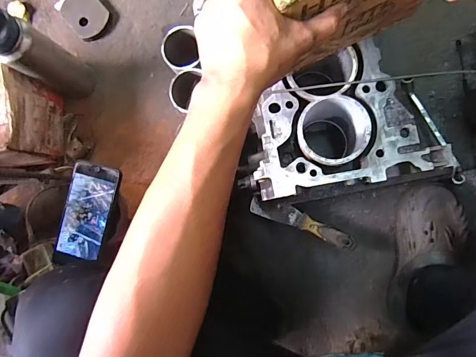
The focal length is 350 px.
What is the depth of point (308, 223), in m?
0.638
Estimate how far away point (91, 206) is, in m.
0.542
